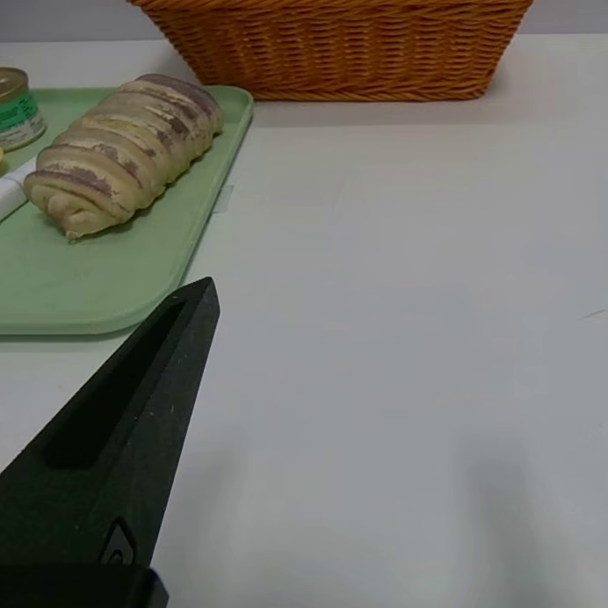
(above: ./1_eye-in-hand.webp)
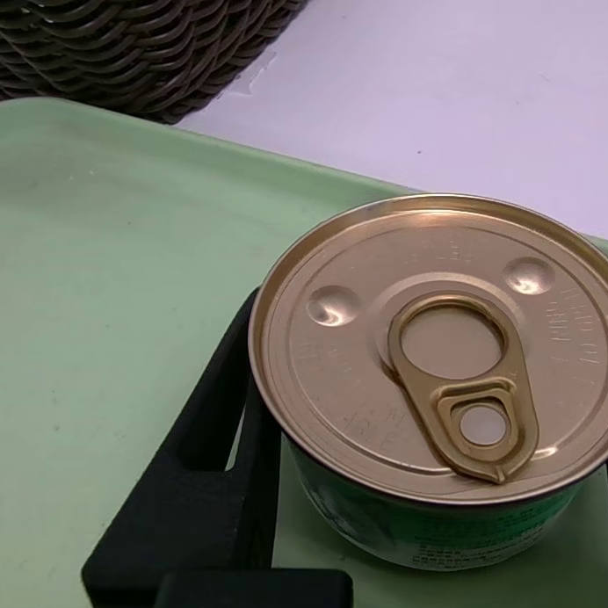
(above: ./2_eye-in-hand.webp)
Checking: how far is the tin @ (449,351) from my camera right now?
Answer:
about 99 mm
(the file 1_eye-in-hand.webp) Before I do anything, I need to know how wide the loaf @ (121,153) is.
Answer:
about 66 mm
